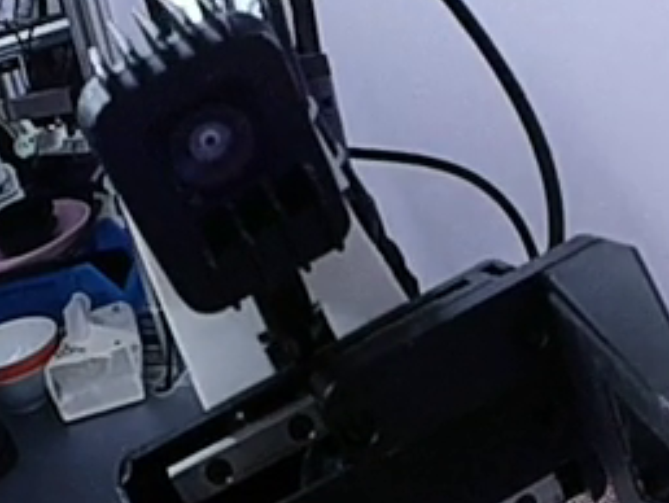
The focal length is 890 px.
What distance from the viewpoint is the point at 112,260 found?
106.5cm

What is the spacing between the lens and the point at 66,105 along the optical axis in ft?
3.429

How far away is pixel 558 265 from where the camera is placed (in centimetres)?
17.9

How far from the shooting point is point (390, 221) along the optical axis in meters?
0.858

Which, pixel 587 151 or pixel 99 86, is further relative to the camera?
pixel 587 151

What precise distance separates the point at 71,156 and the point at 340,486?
4.149 feet

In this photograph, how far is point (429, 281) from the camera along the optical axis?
2.844 feet

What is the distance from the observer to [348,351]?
18.7 centimetres

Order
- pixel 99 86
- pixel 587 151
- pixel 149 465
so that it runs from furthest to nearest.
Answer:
pixel 587 151
pixel 149 465
pixel 99 86

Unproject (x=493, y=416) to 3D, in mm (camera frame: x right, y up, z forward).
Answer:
(34, -35, 186)

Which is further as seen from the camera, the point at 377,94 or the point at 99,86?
the point at 377,94

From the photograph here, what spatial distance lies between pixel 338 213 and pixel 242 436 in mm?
53

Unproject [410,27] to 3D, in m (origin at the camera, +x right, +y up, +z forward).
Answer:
(0.066, 0.195, 0.762)

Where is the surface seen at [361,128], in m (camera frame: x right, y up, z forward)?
(0.025, 0.112, 0.814)

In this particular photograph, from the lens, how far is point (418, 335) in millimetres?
177

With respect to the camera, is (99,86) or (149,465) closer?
(99,86)

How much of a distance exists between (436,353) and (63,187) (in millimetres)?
1273

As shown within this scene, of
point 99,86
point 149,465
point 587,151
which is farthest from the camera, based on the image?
point 587,151

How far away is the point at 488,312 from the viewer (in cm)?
17.9

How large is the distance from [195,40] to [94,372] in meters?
0.812

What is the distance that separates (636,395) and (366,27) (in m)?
0.665

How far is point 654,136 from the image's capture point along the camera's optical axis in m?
0.734
